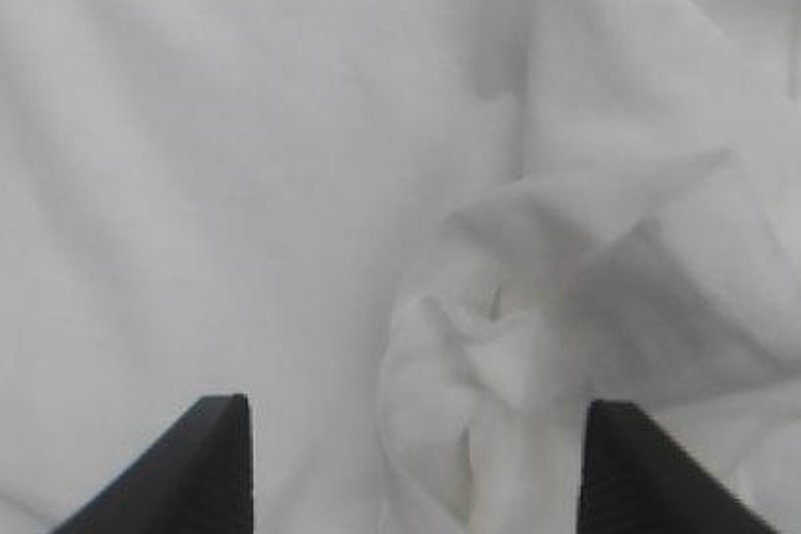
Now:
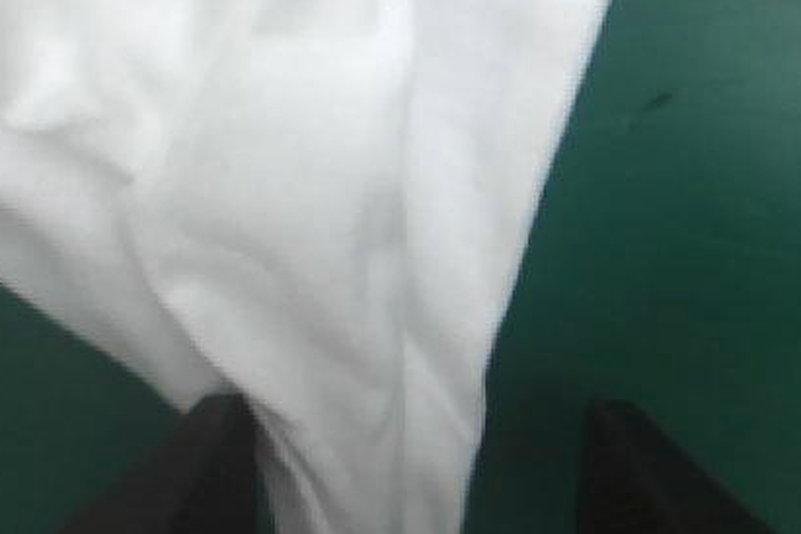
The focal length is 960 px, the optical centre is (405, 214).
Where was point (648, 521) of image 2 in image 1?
on the gripper
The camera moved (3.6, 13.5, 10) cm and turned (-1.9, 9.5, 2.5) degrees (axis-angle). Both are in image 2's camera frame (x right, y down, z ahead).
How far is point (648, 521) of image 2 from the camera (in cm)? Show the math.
In image 1: it moves with the camera, so can't triangulate
Estimated depth: about 9.3 cm
